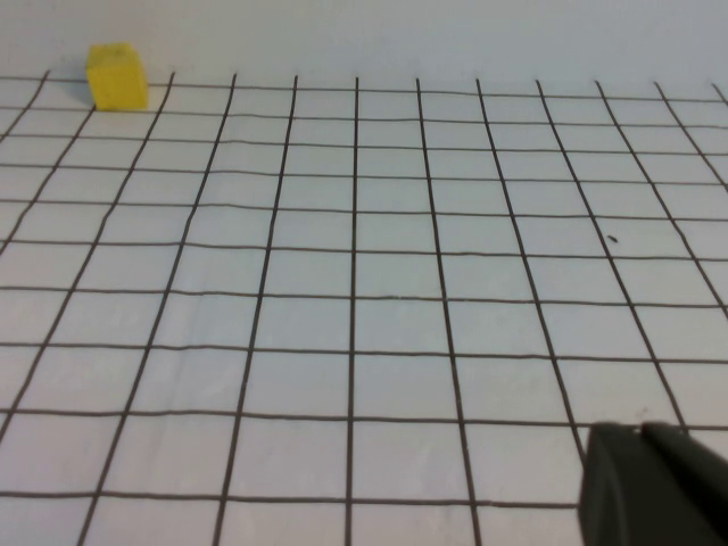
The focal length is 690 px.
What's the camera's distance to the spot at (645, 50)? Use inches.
The range from the camera to the spot at (645, 50) is 23.3 in.
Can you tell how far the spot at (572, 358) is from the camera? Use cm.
The camera is separated from the spot at (572, 358) by 37.5 cm.
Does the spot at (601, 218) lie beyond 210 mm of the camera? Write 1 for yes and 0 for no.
1
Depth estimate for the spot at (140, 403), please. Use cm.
The distance from the camera to the spot at (140, 403) is 34.0 cm.
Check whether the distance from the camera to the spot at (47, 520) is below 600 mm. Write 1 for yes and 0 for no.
1
